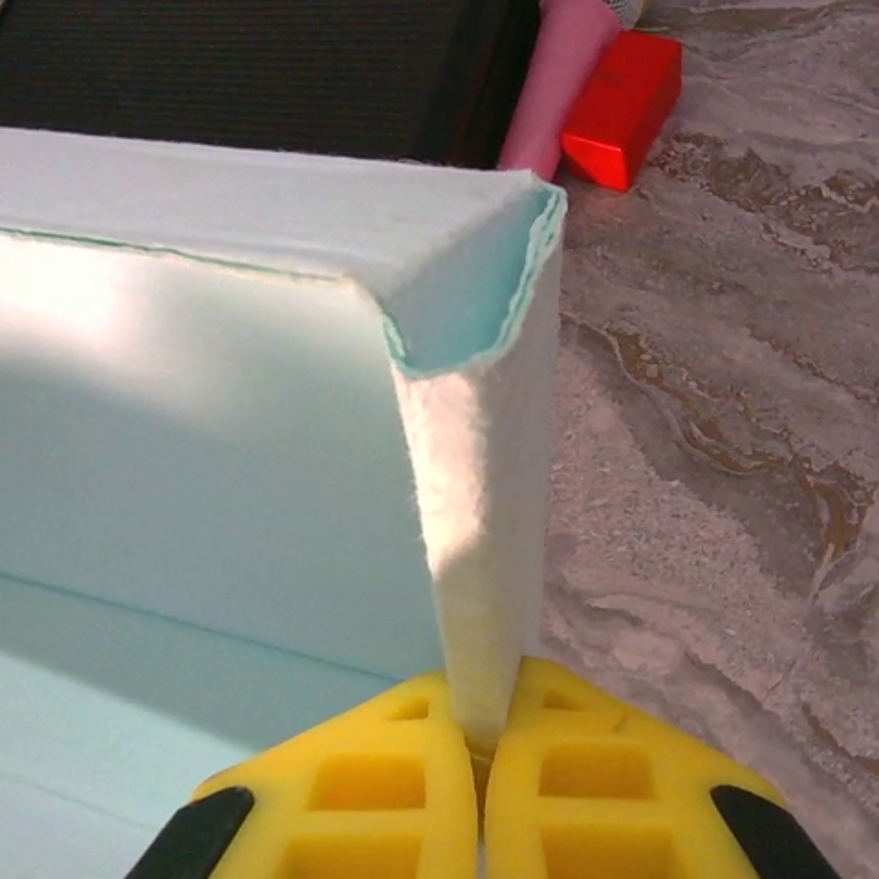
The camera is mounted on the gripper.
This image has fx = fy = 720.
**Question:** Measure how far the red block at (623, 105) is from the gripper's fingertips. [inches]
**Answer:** 11.2 in

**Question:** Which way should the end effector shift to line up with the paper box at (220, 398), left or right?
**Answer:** left

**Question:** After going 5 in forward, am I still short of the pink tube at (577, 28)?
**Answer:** yes

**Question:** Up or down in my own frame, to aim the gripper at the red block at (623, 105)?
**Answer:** up

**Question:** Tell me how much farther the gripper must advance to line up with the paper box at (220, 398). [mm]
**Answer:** 45 mm

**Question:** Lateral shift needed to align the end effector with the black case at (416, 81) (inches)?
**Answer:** left: 0.9 in

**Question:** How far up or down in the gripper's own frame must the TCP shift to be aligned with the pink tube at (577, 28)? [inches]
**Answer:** up: 4.1 in

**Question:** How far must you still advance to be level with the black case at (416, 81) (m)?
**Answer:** 0.257 m

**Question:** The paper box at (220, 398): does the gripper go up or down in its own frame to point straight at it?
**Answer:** up

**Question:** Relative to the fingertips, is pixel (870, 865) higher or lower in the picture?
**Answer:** lower

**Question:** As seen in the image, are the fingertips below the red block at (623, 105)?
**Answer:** yes

